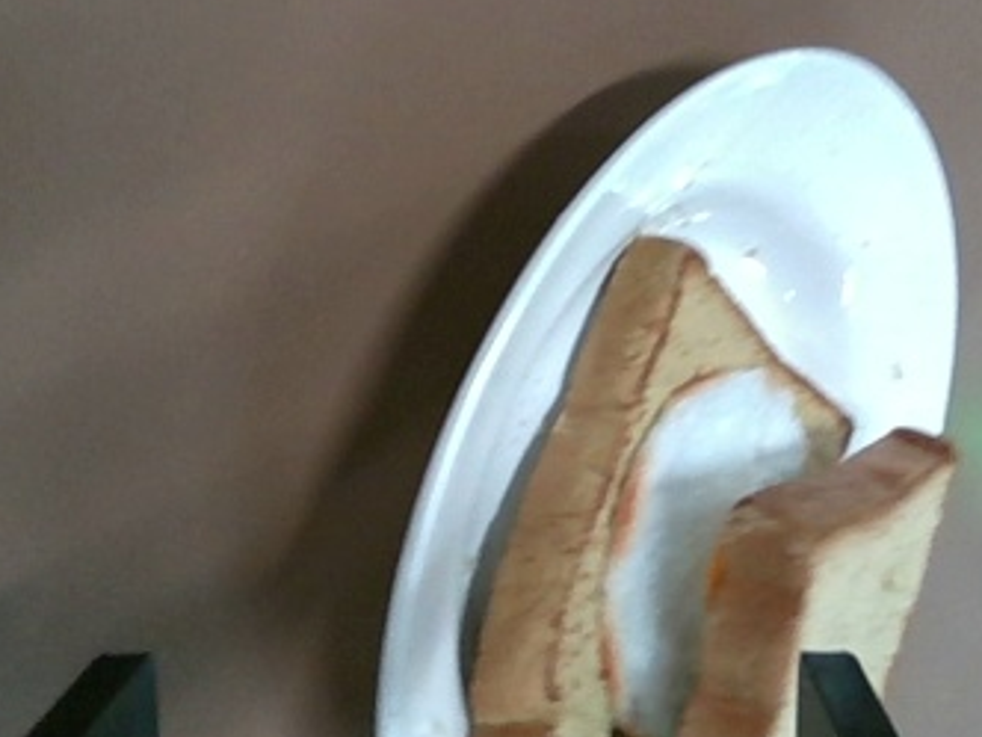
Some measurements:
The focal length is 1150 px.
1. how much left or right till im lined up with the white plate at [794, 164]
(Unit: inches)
2.7 in to the right to line up with the white plate at [794, 164].
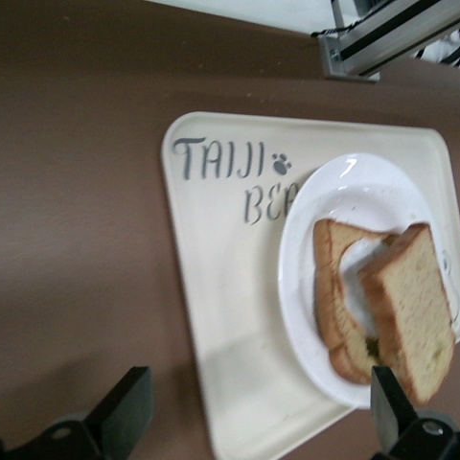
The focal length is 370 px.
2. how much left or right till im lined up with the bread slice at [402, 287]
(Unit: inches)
4.2 in to the right to line up with the bread slice at [402, 287].
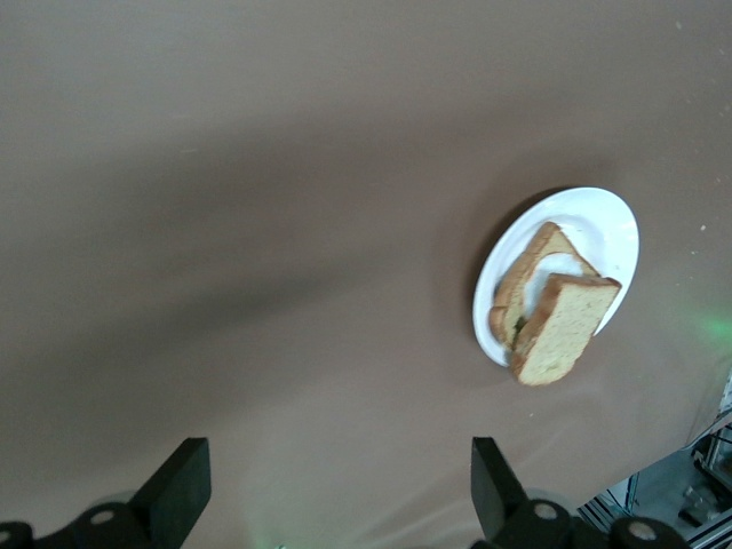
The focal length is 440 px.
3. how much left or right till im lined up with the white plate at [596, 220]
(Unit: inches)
10.4 in to the right to line up with the white plate at [596, 220].
